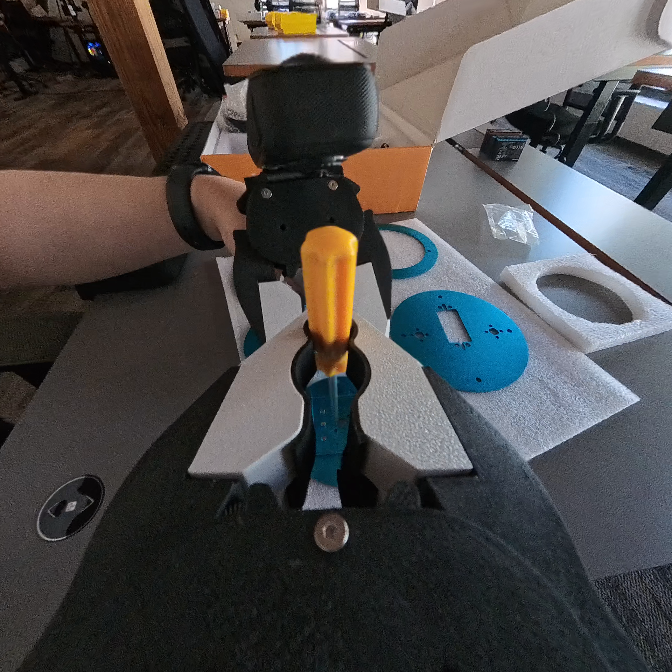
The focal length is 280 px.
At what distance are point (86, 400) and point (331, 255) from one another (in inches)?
9.65

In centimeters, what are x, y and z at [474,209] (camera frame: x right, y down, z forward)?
(21.2, -19.3, 43.0)

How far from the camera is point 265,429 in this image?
74 millimetres

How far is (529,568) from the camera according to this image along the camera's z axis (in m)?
0.046

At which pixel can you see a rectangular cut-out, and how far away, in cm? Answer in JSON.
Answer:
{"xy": [454, 326], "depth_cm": 26.6}

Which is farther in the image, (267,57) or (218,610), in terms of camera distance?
(267,57)

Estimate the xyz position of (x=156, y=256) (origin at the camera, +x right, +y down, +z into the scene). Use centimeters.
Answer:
(-16.5, -7.3, 25.9)

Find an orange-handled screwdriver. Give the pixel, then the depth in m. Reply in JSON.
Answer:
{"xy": [329, 284], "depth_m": 0.089}

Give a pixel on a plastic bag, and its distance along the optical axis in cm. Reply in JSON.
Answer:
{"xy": [513, 222], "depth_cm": 37.5}

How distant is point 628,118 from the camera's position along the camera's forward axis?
2.691 meters

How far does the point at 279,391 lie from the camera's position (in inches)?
3.36

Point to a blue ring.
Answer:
(411, 251)

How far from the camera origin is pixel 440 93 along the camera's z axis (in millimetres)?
350

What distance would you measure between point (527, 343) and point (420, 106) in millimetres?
371

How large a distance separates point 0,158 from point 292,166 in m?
4.186

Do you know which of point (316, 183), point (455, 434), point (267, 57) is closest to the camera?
point (455, 434)

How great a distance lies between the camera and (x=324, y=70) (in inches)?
3.32

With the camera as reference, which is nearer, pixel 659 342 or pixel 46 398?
pixel 46 398

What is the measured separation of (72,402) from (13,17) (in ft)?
24.665

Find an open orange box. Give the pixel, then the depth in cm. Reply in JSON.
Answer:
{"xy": [392, 174], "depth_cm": 37.6}

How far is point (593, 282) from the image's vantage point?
1.038 ft

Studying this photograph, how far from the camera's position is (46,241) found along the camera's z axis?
0.233 metres
